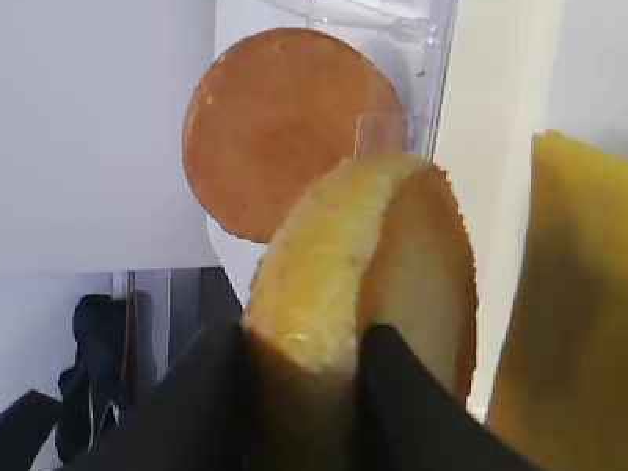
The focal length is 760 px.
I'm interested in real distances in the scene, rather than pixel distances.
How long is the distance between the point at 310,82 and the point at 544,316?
168mm

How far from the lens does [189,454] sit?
0.080m

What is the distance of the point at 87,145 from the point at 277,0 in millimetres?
329

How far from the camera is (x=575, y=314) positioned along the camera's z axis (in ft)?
0.571

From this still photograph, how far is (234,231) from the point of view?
13.10 inches

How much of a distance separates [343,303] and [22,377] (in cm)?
157.0

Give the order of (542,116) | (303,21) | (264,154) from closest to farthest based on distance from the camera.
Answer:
1. (542,116)
2. (264,154)
3. (303,21)

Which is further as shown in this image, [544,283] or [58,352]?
[58,352]

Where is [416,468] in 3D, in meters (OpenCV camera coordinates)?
(0.010, 0.023, 0.078)

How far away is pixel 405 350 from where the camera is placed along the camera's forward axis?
0.107 metres

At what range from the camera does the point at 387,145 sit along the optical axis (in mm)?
331

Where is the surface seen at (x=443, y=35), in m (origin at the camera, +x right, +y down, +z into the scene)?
(0.051, -0.079, 0.302)

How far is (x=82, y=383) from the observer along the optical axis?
4.982ft

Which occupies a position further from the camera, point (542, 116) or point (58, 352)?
point (58, 352)

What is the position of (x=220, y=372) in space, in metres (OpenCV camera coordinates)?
(-0.012, 0.018, 0.099)

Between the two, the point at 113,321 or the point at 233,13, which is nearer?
the point at 233,13

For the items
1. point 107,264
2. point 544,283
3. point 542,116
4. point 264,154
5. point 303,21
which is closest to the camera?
point 544,283

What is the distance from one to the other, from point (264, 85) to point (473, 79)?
95 millimetres

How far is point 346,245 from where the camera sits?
0.114m

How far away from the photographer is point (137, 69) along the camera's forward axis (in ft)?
2.521

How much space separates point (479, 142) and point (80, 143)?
1.943 feet

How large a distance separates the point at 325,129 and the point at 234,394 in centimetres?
23.3

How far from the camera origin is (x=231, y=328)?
0.115 metres
